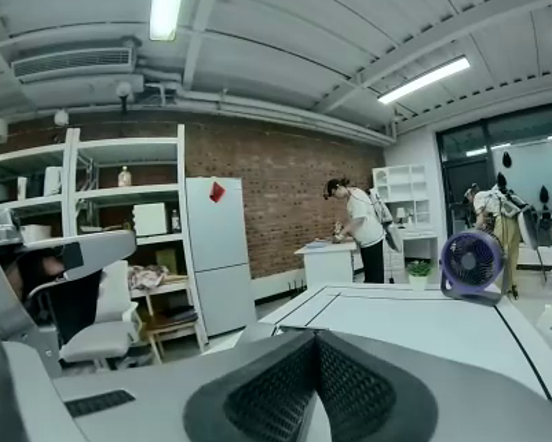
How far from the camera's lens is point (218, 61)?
2.073m

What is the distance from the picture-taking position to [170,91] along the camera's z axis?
215.0 cm

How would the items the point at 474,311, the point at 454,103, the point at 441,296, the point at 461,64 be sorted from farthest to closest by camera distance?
the point at 454,103 > the point at 461,64 > the point at 441,296 > the point at 474,311

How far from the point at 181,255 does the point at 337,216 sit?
2.332 m

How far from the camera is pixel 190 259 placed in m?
1.785

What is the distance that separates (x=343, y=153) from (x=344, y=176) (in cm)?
43.2

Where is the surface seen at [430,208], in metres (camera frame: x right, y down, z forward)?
(2.662, -0.243, 3.007)

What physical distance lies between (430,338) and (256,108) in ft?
9.204

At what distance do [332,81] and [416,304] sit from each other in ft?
9.735

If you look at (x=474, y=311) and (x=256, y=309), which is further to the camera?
(x=256, y=309)

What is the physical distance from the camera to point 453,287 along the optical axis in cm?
41.9

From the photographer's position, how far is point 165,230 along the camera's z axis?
1772mm

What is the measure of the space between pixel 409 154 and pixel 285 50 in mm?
2956

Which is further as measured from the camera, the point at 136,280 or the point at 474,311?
the point at 136,280

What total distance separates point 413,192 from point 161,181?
12.196 feet

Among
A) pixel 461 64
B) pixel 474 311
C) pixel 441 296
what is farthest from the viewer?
pixel 461 64

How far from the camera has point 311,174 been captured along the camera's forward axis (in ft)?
10.313

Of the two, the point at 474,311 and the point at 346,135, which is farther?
the point at 346,135

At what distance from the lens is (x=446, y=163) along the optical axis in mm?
2961

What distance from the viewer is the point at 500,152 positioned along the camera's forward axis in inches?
83.49

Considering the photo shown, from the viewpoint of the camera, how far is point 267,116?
265.4 cm

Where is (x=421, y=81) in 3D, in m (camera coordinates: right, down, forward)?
(1.571, -1.636, 1.758)

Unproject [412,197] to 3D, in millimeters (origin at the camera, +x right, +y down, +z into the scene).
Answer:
(2302, -426, 3064)
